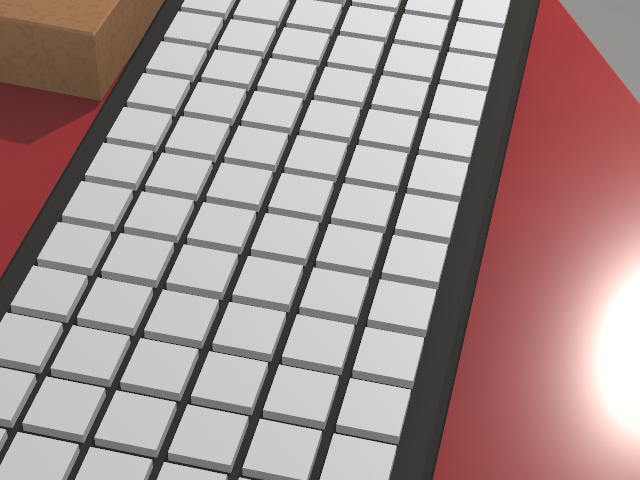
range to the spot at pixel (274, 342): 37 centimeters
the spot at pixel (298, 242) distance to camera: 40 centimeters
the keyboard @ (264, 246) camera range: 40 centimeters
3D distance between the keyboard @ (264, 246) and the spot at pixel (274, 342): 4 centimeters
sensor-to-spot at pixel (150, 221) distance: 41 centimeters
